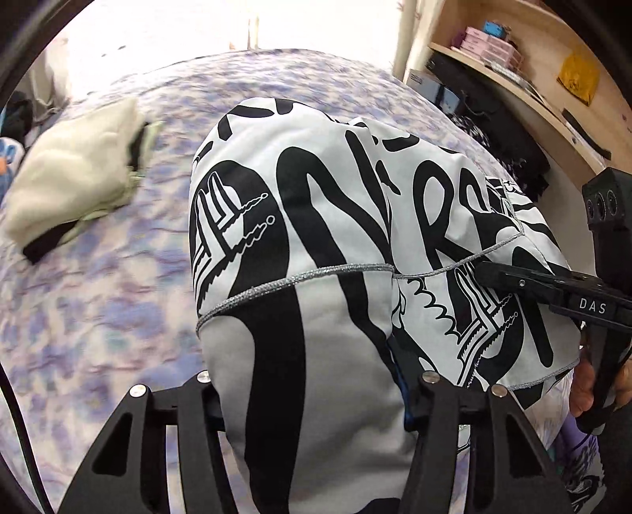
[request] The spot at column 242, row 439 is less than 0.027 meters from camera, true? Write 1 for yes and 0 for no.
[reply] 0
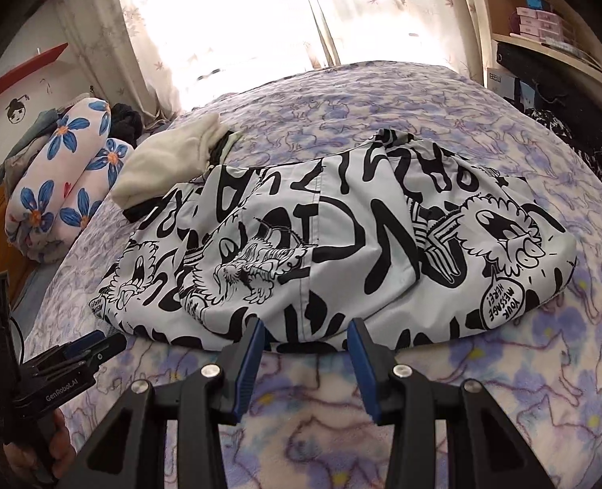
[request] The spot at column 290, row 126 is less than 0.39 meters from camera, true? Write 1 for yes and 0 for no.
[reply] 0
